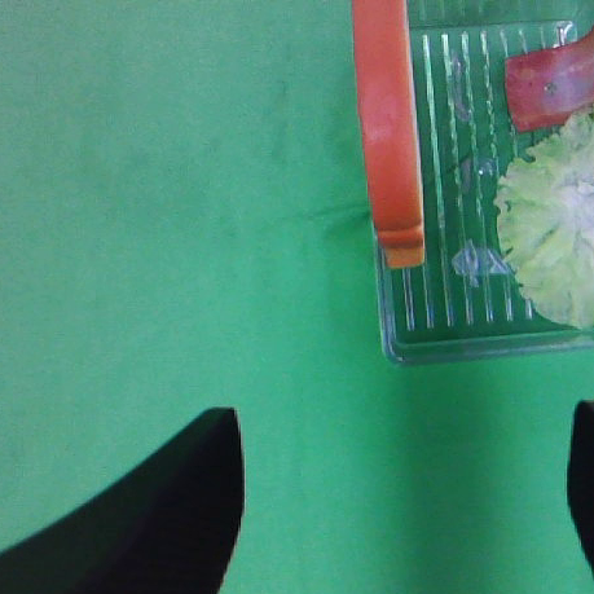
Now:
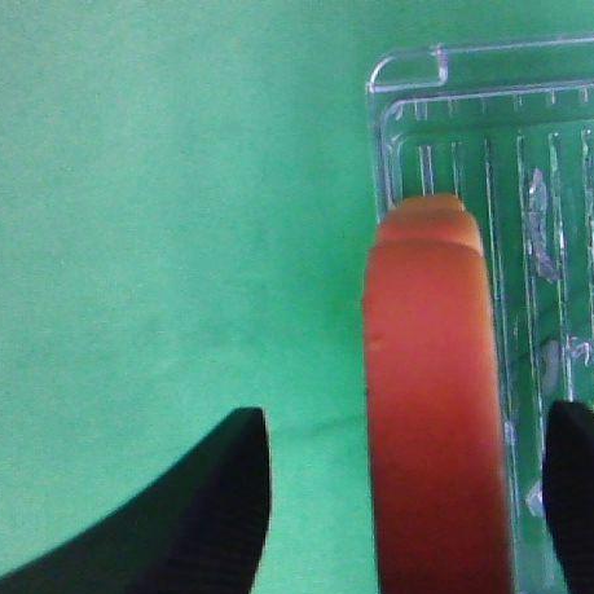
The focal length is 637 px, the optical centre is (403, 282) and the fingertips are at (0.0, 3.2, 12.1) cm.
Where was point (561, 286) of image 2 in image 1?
[471, 126]
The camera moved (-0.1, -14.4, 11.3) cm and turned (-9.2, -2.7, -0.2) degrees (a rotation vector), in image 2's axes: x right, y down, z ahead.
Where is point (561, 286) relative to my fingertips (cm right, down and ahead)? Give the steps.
Match in image 1: (471, 126)
Lens distortion: small
With the camera's turn undone = (471, 126) rotated by (9.2, 2.7, 0.2) degrees = (507, 11)
Parallax in y = 11 - 286 = -275 px
Pixels from centre = 11 - 282 = -271 px
Depth = (focal length * move down - pixels from centre * move ahead) / parallax = (637 * (-14.4) - (-271) * 11.3) / (-275) = (-9172.8 - (-3062.3)) / (-275) = -6110.5 / (-275) = 22.2 cm
Right of the camera = (x - centre x) * depth / focal length = (561 - 403) * 22.2 / 637 = 5.5 cm
Down from the camera = (y - centre y) * depth / focal length = (286 - 282) * 22.2 / 637 = 0.1 cm
From the fingertips = (right, down, depth) - fingertips = (5.5, 0.1, 22.2) - (0.0, 3.2, 12.1) = (5.5, -3.1, 10.1) cm
Between the fingers? no
